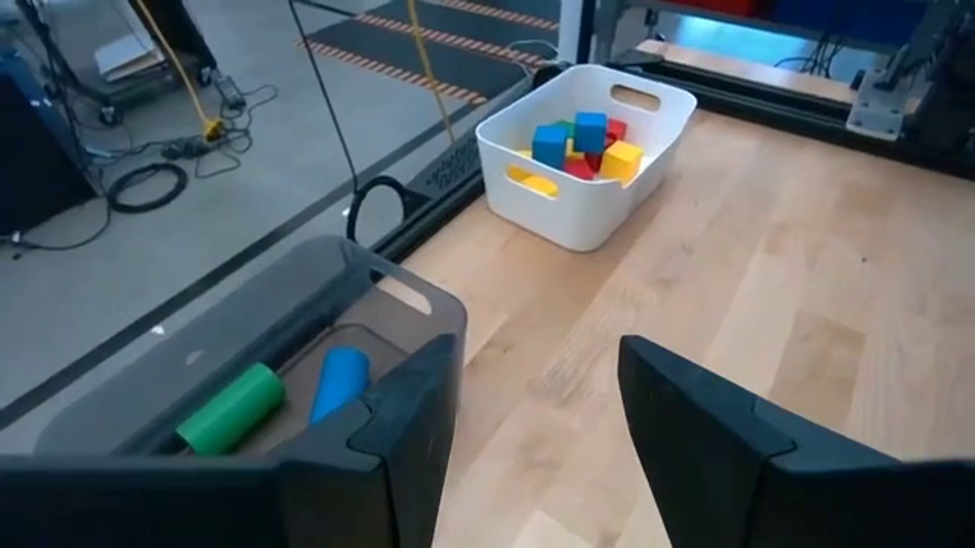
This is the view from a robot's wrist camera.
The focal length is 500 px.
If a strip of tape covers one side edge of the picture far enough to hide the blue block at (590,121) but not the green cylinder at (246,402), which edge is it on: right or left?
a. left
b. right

b. right

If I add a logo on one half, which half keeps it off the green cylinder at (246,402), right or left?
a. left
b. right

b. right

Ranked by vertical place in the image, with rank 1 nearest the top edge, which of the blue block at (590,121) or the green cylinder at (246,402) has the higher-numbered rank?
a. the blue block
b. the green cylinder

b. the green cylinder

